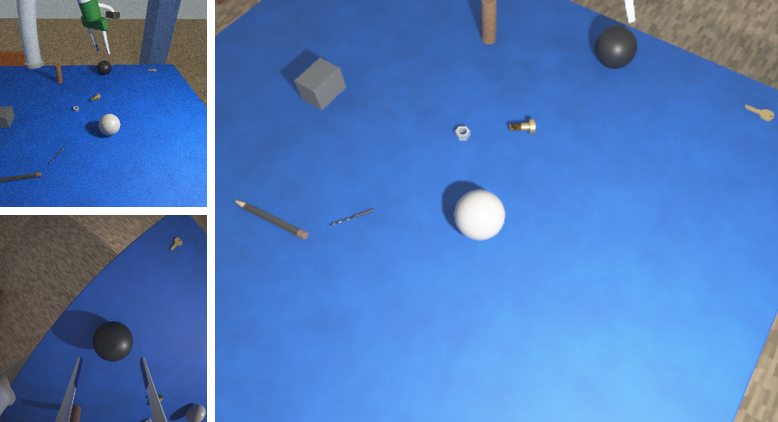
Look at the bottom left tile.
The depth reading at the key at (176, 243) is 8.5 inches.
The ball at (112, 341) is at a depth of 6.9 inches.
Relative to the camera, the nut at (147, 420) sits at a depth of 10.5 inches.
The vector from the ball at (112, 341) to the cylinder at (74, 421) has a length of 8.2 inches.
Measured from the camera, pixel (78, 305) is 9.2 inches away.
